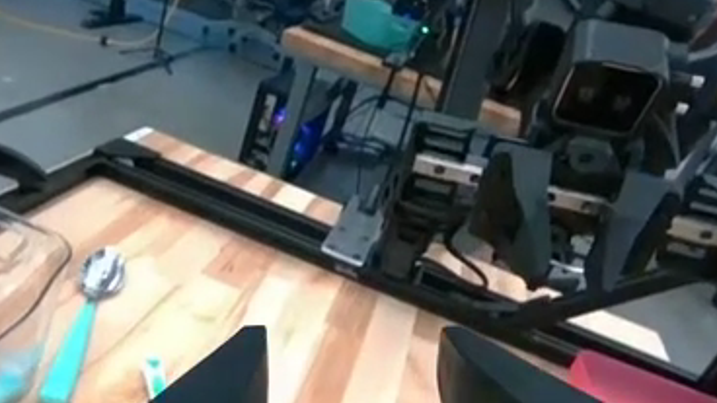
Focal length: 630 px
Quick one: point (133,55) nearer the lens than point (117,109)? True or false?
false

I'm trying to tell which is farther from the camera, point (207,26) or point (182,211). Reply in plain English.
My answer is point (207,26).

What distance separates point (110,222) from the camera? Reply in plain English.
Its depth is about 640 mm.

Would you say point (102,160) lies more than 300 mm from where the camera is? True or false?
true

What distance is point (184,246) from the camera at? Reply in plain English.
Maybe 648 mm.

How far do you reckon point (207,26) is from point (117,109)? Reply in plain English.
About 1925 mm.

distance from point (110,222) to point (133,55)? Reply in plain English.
Best guess: 3710 mm.

